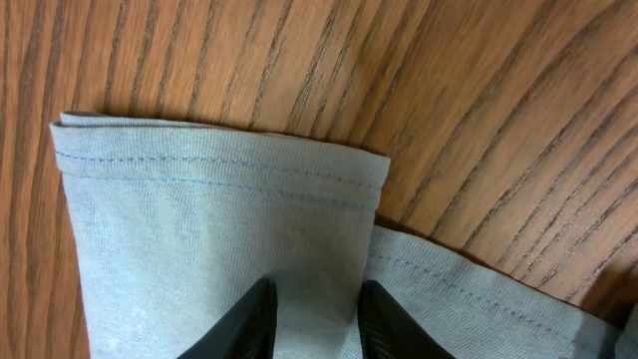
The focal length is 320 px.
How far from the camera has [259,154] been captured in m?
0.088

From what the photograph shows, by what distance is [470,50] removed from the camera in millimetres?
80

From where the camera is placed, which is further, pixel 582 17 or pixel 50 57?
pixel 50 57

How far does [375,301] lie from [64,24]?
0.121m

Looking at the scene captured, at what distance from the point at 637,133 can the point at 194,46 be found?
0.386 ft

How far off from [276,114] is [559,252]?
89mm

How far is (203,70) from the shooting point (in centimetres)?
9.4

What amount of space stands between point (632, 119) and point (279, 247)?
0.095 m

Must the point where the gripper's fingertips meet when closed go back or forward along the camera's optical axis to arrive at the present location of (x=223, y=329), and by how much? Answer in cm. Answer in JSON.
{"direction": "back", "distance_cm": 3.2}

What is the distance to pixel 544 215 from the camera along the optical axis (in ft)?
0.288

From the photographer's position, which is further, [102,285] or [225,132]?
[102,285]

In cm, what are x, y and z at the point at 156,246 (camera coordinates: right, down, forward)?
(-5.0, 2.1, 10.1)

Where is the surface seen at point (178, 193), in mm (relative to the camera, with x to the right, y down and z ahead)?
(-40, 5, 93)

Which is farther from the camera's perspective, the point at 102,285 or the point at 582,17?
the point at 102,285

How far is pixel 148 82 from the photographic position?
98 mm

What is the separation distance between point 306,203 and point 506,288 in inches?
2.52

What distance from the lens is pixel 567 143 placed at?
0.268 feet

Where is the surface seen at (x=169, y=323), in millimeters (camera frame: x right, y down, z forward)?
(-50, 49, 109)

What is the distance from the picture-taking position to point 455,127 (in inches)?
3.37

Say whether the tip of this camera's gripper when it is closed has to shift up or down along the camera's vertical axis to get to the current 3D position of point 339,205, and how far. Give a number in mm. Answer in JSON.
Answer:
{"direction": "up", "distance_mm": 27}

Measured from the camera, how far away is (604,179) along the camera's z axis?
0.083m

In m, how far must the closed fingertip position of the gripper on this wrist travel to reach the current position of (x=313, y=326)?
0.012

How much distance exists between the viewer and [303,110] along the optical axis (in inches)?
3.61

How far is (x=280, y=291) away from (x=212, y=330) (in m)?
0.035

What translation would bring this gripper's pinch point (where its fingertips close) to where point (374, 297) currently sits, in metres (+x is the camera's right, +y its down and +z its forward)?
(0.015, -0.005, -0.014)
